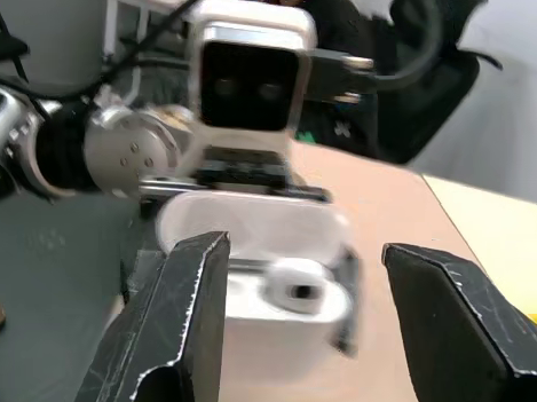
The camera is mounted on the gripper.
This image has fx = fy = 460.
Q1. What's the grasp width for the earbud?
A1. 16 mm

